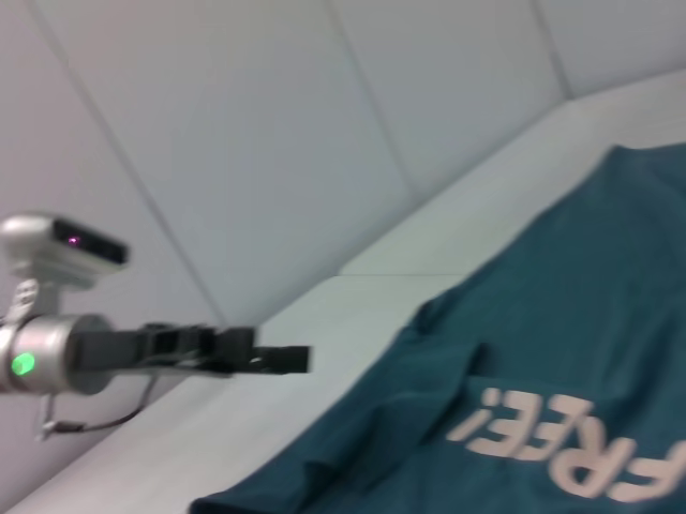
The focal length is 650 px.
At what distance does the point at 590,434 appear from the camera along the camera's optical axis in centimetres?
37.9

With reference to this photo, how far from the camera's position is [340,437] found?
0.461 metres

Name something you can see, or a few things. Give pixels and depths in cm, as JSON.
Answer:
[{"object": "table", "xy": [354, 312], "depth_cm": 78.3}]

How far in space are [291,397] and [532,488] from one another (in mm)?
331

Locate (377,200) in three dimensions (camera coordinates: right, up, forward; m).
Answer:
(0.048, 0.098, 1.065)

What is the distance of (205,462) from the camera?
2.040 ft

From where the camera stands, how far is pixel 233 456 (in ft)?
1.976

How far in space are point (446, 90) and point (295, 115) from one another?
28.7cm

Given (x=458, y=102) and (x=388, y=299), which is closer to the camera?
(x=388, y=299)

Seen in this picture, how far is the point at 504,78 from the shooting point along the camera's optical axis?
1169 mm

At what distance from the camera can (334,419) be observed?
52.2cm

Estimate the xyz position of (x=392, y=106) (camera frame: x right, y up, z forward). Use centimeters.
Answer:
(7.2, 25.1, 106.3)

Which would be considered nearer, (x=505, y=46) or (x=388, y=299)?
(x=388, y=299)

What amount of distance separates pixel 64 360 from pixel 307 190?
600mm

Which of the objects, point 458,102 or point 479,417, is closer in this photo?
point 479,417

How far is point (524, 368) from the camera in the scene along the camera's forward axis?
0.479 meters

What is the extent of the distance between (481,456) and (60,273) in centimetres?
33.9

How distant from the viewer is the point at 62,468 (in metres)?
0.834
